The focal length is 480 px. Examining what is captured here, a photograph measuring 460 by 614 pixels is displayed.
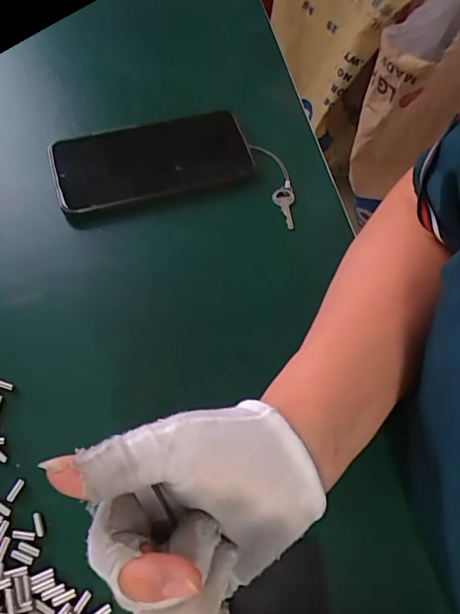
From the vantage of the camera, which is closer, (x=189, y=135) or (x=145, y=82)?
(x=189, y=135)

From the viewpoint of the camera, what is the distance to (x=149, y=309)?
0.369 meters

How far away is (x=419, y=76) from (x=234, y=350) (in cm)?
65.1

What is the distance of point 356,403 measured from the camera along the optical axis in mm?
253

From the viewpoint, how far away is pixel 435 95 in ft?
2.741

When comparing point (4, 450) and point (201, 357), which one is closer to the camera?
point (4, 450)

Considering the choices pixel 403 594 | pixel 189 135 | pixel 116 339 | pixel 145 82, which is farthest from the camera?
pixel 145 82

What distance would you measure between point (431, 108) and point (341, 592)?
848 millimetres

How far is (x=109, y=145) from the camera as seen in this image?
388 mm

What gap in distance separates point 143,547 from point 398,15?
1.046 m

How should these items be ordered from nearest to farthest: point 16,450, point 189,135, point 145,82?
1. point 16,450
2. point 189,135
3. point 145,82

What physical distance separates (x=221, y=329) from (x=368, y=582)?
0.192 metres

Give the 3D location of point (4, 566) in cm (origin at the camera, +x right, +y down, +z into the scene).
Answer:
(-12.9, 14.8, 27.3)

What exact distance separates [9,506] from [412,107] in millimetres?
870

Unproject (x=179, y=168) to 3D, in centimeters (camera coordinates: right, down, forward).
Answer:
(-4.1, -11.3, 39.0)

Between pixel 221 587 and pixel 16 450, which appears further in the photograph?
pixel 16 450

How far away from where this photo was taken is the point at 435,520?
0.263 m

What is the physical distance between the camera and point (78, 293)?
13.97 inches

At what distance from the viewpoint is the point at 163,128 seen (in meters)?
0.402

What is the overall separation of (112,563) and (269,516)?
0.240 feet

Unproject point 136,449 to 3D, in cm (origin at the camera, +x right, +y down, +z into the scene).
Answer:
(-3.9, 6.0, 19.9)

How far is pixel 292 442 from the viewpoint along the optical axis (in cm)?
22.3

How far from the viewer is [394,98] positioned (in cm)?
82.5
